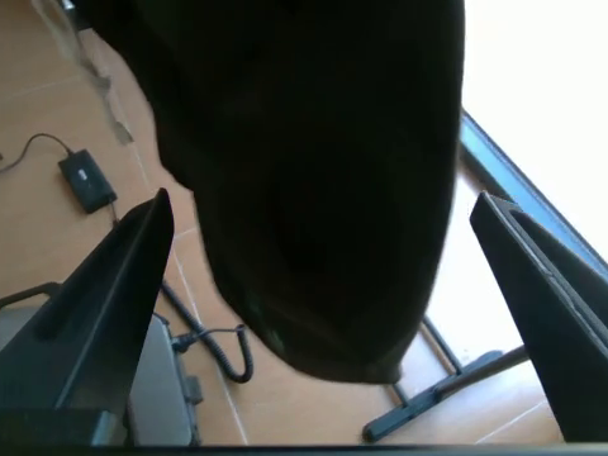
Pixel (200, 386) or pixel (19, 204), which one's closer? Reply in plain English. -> It looks like pixel (200, 386) is nearer.
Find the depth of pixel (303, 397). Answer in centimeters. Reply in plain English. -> Roughly 98.1 cm from the viewpoint.
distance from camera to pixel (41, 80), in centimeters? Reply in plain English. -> 148.3 cm.
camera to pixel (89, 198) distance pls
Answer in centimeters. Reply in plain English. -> Close to 121.0 cm.
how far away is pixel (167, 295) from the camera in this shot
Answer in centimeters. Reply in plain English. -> Its depth is about 111.5 cm.
